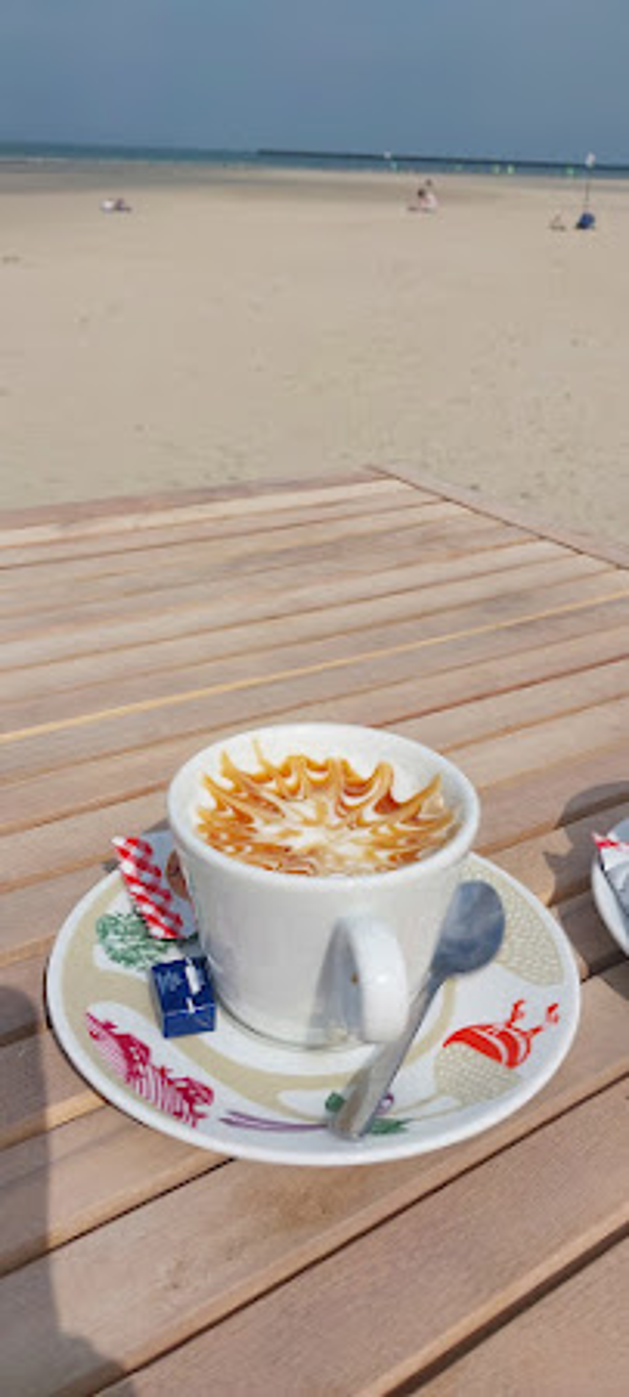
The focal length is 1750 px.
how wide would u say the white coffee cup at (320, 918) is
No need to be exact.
9cm
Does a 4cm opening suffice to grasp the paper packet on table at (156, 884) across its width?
yes
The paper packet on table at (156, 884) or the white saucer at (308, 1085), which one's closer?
the white saucer
